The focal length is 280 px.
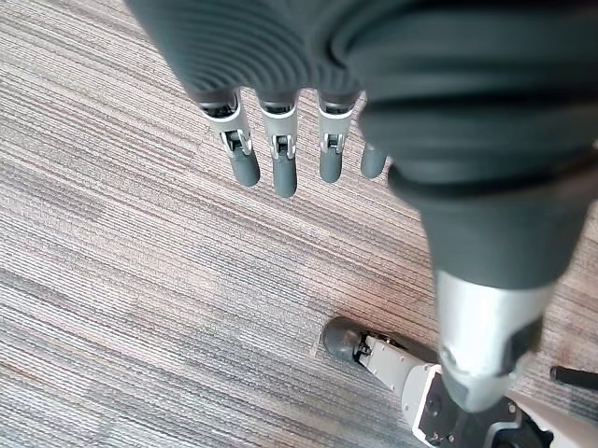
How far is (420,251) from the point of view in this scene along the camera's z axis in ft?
1.50

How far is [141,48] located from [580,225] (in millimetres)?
601

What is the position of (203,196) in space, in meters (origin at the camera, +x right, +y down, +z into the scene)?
(-0.163, -0.053, 0.438)

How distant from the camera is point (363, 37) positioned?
1.83 inches

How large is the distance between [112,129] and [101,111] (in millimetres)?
34

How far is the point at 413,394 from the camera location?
0.882ft

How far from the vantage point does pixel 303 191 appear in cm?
45.6

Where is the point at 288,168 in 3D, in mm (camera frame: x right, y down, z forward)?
(-12, -38, 171)

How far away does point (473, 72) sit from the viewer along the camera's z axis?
0.134ft

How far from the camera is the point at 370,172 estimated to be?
17.1cm

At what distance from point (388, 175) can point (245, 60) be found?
0.157 feet

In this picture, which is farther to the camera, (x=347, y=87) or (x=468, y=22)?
(x=347, y=87)

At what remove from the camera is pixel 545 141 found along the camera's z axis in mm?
38

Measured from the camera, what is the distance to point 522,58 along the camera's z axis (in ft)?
0.13

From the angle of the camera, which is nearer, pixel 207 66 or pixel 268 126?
pixel 207 66

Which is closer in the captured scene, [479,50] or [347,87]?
[479,50]

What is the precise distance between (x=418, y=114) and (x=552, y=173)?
2.1 cm
